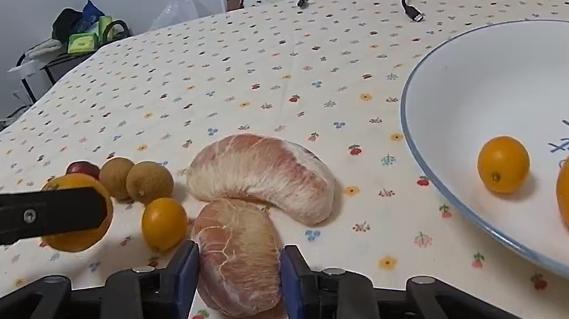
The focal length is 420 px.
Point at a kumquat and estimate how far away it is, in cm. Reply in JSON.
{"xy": [164, 224], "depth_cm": 19.6}
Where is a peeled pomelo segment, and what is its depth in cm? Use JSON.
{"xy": [239, 264], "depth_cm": 13.4}
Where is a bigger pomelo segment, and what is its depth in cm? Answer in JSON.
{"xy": [261, 176], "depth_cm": 20.4}
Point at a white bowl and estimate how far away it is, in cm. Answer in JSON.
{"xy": [508, 76], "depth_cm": 20.5}
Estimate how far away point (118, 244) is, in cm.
21.6
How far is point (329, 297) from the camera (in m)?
0.096
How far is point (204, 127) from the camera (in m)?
0.290
